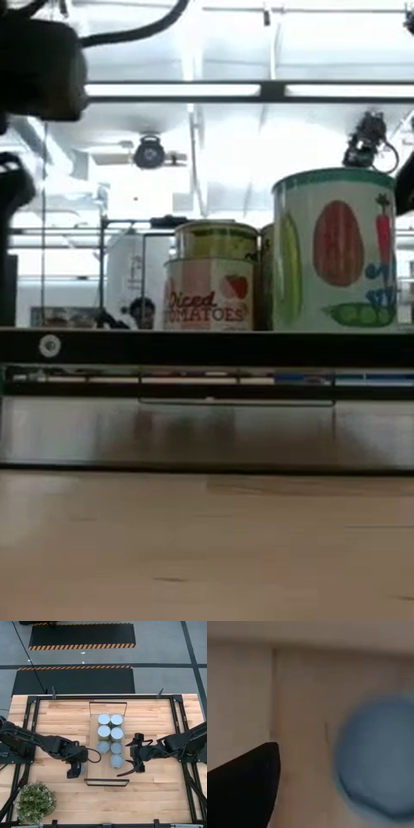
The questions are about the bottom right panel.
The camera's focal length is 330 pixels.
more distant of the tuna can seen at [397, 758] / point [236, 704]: Point [236, 704]
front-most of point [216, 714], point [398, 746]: Point [398, 746]
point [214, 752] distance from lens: 19.5 cm
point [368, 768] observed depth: 16.7 cm
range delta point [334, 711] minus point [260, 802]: 9.3 cm
